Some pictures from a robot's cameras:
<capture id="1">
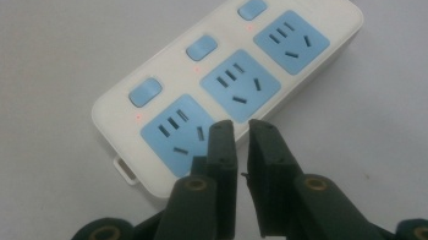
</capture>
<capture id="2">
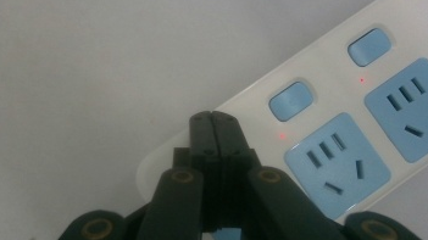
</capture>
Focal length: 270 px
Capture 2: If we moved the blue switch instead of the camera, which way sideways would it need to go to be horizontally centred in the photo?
Left
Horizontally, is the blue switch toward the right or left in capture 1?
Left
